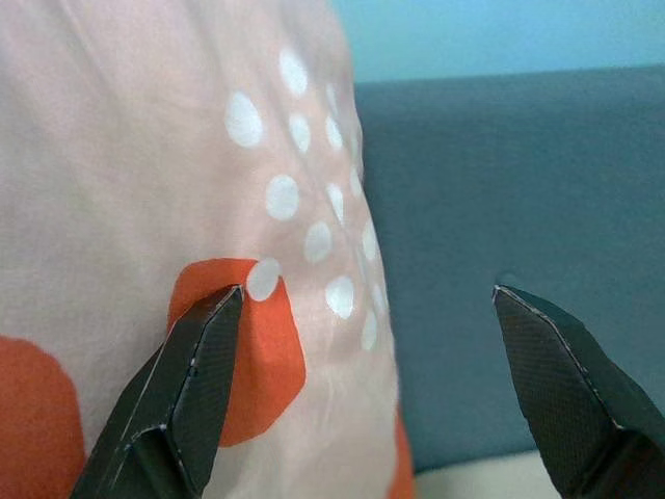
Q1. From where this photo was taken, how far away is point (231, 342)? In cm, please. Format: JSON
A1. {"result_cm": 9.9}

Q2. From where this photo was taken, how far away is point (88, 101)? In cm, please. Format: JSON
A2. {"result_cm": 8.5}

Q3. From where this photo was taken, how far away is point (160, 273)? In cm, please. Format: JSON
A3. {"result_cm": 9.6}

Q4. From where this photo was taken, how far away is point (265, 257)? In cm, please. Format: JSON
A4. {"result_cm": 12.2}

Q5. From where this photo was taken, how far away is point (12, 342)? In cm, please. Format: JSON
A5. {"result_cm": 7.3}

Q6. From where this photo was taken, how far away is point (127, 360)? In cm, please. Format: JSON
A6. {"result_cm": 8.7}

Q7. Compute the depth of point (52, 206) in camera coordinates. In cm, please. Format: JSON
A7. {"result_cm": 7.8}

Q8. Not the pixel distance, the real one: how far is point (127, 360) from point (265, 257)? In cm, please. Format: JSON
A8. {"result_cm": 4.7}

